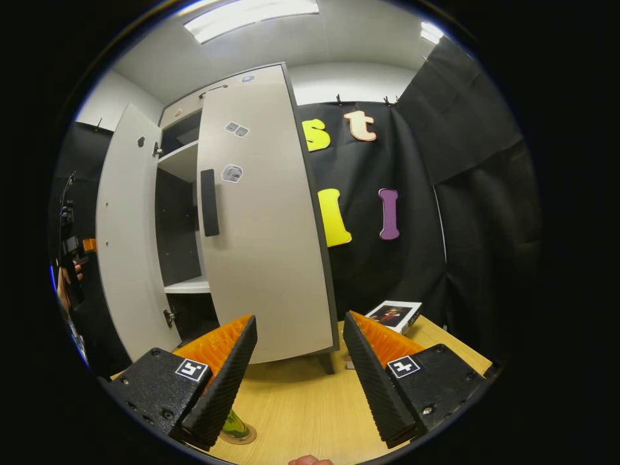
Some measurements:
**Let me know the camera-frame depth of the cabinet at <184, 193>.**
Roughly 67 centimetres from the viewpoint.

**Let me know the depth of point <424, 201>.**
Roughly 84 centimetres from the viewpoint.

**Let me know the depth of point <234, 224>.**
Roughly 33 centimetres from the viewpoint.

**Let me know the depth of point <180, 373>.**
Roughly 5 centimetres from the viewpoint.

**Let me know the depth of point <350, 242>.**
Roughly 85 centimetres from the viewpoint.

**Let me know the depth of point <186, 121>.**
Roughly 48 centimetres from the viewpoint.

